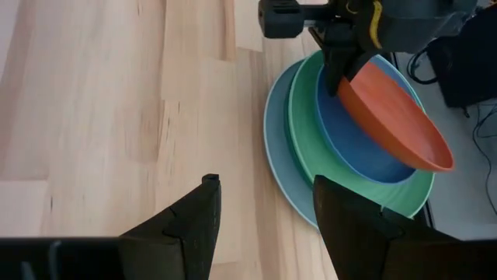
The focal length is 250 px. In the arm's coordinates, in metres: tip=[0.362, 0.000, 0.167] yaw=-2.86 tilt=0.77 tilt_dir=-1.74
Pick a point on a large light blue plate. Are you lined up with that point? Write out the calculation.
Large light blue plate: at (273, 133)
Spot straight below the gripper: (191, 208)
Offset right in the picture ≈ 0.091 m
Offset up in the picture ≈ 0.090 m
Picture right, in the arm's axes = (cos(yaw), sin(yaw)) = (cos(-2.86), sin(-2.86)) = (-0.961, -0.278)
Picture up, in the arm's axes = (-sin(yaw), cos(yaw)) = (0.278, -0.961)
Move = offset right × picture right + offset up × picture up = 0.091 × (-0.961, -0.278) + 0.090 × (0.278, -0.961) = (-0.062, -0.112) m
Target = tip + move = (0.362, 0.000) + (-0.062, -0.112) = (0.300, -0.112) m
Distance to move = √((-0.062)² + (-0.112)²) = 0.128 m
Lined up (within 0.02 m)? 0.128 ≥ 0.02, so no
